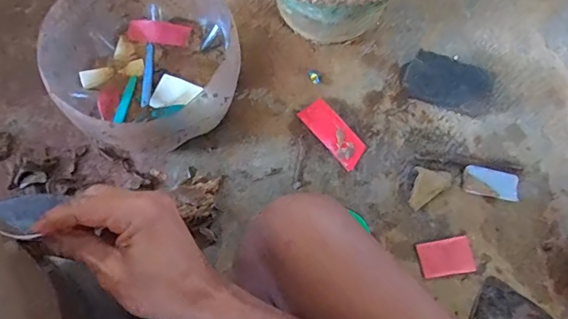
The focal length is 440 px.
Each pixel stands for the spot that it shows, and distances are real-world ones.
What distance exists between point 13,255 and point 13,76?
46.8cm

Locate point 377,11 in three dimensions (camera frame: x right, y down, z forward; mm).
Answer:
(145, -230, 689)

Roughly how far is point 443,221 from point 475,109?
6.88 inches

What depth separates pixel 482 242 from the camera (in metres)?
0.598

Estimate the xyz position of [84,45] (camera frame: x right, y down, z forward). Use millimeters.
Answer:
(-285, -163, 634)

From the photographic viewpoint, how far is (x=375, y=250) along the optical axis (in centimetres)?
42.8

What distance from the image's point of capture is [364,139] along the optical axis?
64.7cm

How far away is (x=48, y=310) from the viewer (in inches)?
12.25

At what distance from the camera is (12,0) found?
71.4 cm

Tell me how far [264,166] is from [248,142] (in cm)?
4.4

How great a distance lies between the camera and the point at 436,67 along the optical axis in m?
0.619

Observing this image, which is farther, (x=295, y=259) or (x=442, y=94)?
(x=442, y=94)

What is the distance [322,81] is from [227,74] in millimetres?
176

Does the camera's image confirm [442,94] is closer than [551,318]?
No

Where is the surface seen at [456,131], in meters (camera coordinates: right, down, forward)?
(0.253, -0.042, 0.653)

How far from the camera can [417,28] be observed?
0.712 meters

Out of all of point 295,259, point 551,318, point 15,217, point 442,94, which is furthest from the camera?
point 442,94

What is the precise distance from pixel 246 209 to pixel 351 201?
0.145 m

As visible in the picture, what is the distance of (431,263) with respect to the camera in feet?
1.916

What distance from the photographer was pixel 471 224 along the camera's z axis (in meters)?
0.606

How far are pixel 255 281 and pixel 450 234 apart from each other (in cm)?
30.7

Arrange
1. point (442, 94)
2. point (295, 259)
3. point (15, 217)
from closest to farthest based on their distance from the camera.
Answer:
point (295, 259) → point (15, 217) → point (442, 94)

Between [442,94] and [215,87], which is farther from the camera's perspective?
[442,94]
